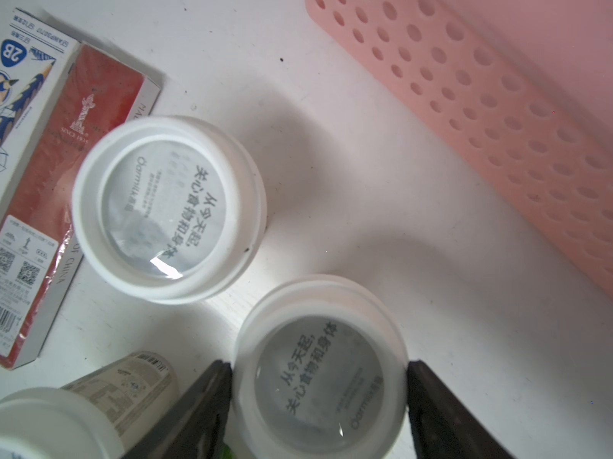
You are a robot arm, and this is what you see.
### In the wrist view, how should the gripper be shifted to sit in line with the yogurt cup @ 169,211, in centimeters?
5.8 centimetres left, 4.7 centimetres up

### camera image wise should i go up or down to be aiming at the pink basket @ 547,166
Up

### From the fingertips, how far forward (along the gripper axis) is the yogurt cup @ 169,211, in centimeters?
3.2 centimetres

### With 10 centimetres more along my pointing direction, would I still be short of the pink basket @ 547,166? Answer yes or no.
No

### how much left or right till im lined up with the pink basket @ 547,166
Give it in centimeters.
10.7 centimetres right

